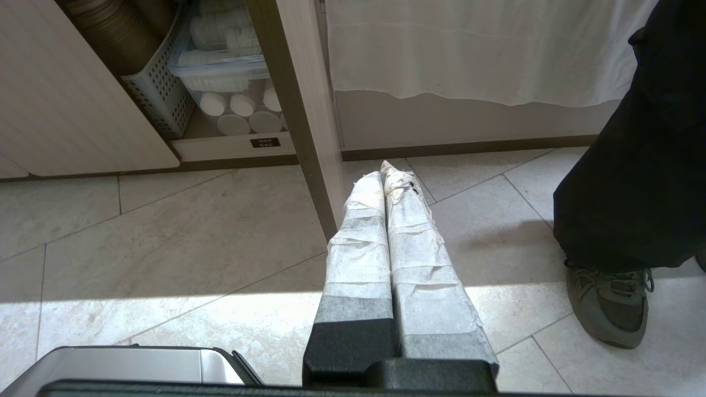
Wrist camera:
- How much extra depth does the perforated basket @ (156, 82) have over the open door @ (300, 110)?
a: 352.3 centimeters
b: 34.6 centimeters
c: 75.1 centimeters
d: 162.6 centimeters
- b
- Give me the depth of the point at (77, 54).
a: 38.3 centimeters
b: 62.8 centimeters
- b
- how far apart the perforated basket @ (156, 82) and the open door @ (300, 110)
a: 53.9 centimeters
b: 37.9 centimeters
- a
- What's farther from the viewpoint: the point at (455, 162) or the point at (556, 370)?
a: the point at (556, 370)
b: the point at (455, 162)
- b
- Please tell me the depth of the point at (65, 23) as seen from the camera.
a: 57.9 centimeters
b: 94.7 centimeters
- a
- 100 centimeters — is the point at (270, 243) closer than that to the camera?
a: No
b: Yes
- b
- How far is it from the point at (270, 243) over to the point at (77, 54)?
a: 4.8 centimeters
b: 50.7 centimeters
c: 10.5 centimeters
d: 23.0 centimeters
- b
